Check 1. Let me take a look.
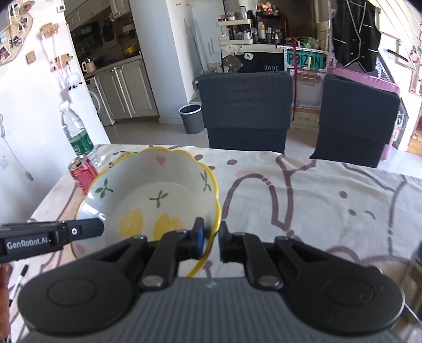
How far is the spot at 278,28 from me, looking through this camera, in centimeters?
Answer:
136.2
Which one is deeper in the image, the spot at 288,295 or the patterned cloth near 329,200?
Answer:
patterned cloth near 329,200
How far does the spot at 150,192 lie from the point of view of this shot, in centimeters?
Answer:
19.0
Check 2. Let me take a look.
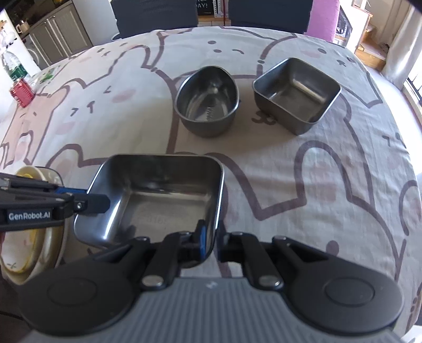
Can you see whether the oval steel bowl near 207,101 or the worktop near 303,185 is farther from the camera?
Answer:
oval steel bowl
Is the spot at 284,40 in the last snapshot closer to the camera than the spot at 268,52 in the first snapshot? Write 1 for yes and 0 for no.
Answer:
1
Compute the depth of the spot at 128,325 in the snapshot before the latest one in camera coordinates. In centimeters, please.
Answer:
3.6
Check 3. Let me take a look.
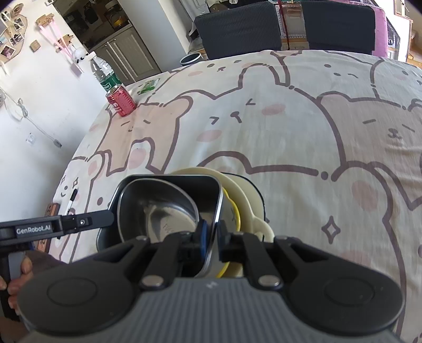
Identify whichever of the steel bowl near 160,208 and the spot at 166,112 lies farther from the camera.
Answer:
spot at 166,112
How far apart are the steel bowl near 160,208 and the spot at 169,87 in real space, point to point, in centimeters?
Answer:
48.4
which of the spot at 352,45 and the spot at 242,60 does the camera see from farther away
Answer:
spot at 352,45
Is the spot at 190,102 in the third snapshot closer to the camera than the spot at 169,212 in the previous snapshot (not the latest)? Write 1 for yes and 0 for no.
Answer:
0
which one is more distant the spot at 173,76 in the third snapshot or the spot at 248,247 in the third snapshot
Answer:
spot at 173,76 in the third snapshot
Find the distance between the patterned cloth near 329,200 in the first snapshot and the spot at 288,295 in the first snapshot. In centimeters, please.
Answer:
36.5
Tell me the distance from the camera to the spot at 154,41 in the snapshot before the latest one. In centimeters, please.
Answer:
40.6
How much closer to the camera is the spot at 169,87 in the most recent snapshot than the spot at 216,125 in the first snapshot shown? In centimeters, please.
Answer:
31.3
